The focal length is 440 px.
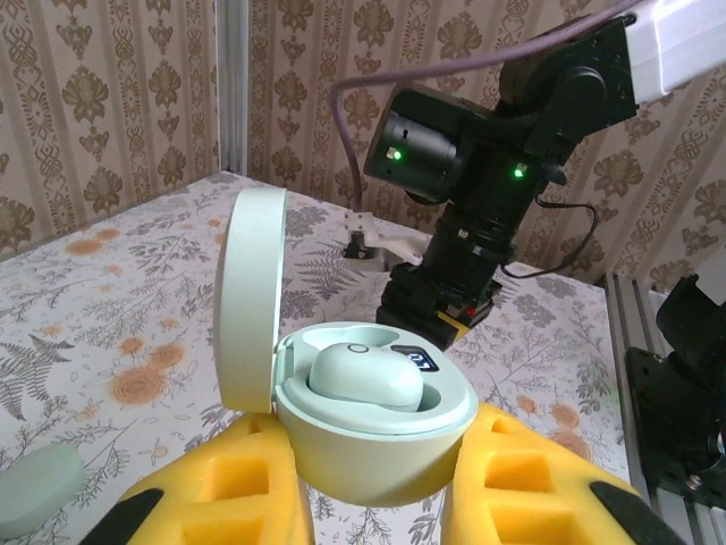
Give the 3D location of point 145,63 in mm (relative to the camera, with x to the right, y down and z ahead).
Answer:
(-333, -316, 658)

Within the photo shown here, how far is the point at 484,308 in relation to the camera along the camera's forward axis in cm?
35.3

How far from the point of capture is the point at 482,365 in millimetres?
489

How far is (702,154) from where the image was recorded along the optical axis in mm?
606

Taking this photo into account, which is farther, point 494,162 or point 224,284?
point 494,162

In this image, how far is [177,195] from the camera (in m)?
0.730

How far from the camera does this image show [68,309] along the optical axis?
1.528ft

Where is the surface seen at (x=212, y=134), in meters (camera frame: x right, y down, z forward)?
(-0.296, -0.266, 0.844)

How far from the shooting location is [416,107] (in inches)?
11.47

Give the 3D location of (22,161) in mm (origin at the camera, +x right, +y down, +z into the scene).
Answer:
(-426, -137, 540)

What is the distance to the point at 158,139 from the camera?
0.727m

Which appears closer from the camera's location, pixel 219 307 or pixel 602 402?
pixel 219 307

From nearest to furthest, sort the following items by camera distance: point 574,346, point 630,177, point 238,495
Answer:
1. point 238,495
2. point 574,346
3. point 630,177

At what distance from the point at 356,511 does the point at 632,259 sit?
1.984 feet

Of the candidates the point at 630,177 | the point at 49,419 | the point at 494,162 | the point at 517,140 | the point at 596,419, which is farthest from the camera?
the point at 630,177

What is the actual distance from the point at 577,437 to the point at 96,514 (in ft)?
1.333

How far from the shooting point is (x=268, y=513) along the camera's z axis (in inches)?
2.40

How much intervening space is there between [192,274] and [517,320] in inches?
16.52

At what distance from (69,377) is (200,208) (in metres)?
0.371

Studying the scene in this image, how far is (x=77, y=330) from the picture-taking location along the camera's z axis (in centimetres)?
44.1

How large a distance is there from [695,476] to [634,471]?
1.89 inches

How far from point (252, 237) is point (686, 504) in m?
0.468

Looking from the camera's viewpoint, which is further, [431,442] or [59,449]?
[59,449]
